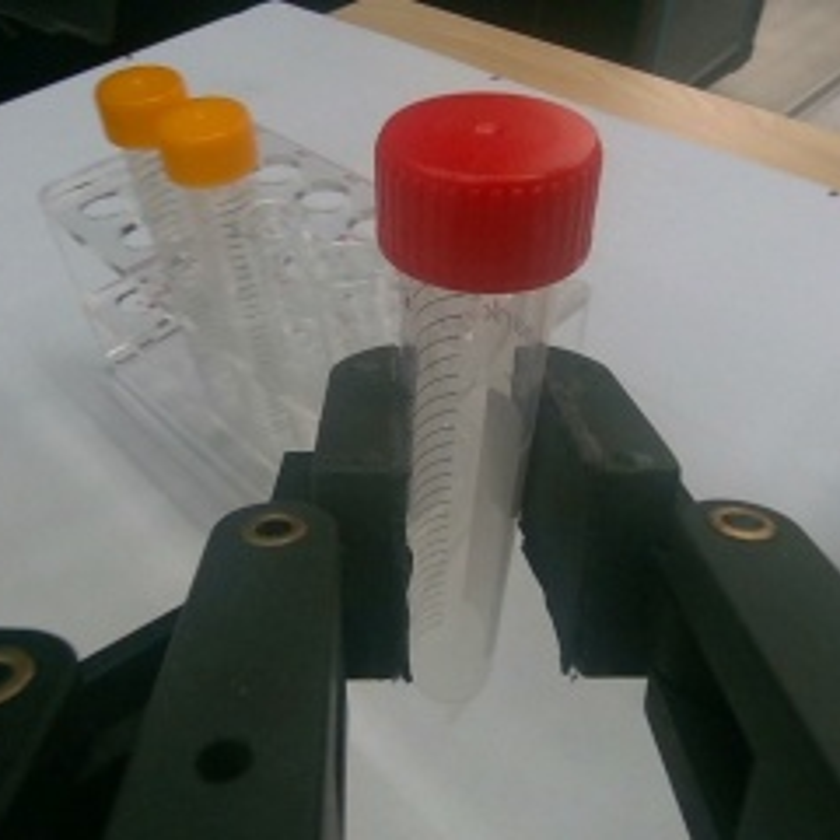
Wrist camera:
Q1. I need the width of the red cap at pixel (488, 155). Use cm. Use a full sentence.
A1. The width across the red cap at pixel (488, 155) works out to 1.9 centimetres.

